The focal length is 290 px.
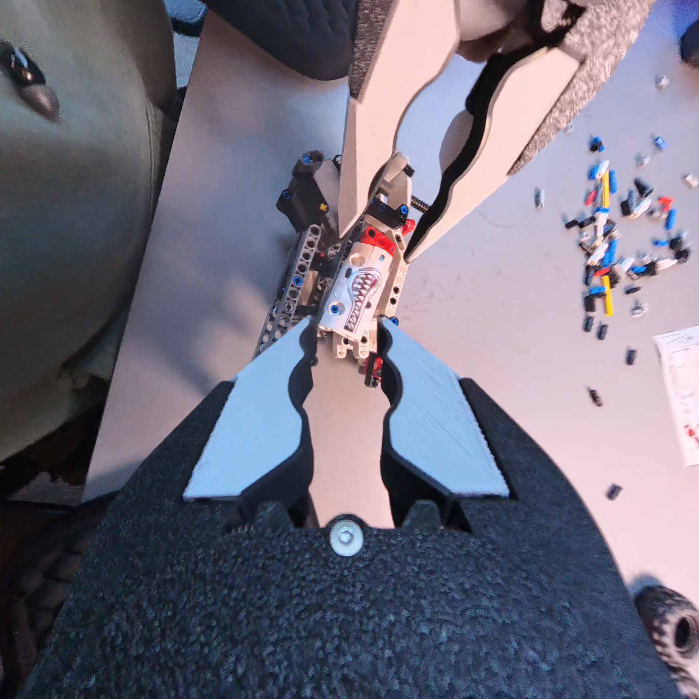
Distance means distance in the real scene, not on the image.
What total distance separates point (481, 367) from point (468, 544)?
9.01 inches

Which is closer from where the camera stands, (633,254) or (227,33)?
(227,33)

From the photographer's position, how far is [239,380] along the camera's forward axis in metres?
0.09

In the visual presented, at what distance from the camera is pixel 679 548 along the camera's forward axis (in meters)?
0.28

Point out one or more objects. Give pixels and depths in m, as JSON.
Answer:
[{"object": "paper sheet", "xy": [680, 393], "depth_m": 0.298}, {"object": "black tyre", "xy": [673, 635], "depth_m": 0.252}, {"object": "model", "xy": [359, 291], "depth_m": 0.165}]

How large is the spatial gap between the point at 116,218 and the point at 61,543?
192 mm

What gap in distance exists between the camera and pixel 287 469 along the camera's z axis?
0.07m

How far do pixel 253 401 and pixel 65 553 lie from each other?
19.0 cm

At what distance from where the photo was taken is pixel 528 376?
0.27 m

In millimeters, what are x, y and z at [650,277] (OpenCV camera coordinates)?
(314, -75, 306)

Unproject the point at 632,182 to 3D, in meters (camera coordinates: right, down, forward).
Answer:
(0.302, -0.178, 0.313)

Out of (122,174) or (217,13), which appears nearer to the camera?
(122,174)

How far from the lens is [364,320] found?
0.16 meters

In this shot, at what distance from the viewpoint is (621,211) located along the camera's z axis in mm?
305

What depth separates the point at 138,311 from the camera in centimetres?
20.6

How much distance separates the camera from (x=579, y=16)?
0.334 feet

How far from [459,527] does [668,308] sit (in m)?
0.41

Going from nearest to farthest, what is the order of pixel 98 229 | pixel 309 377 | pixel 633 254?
pixel 309 377
pixel 98 229
pixel 633 254
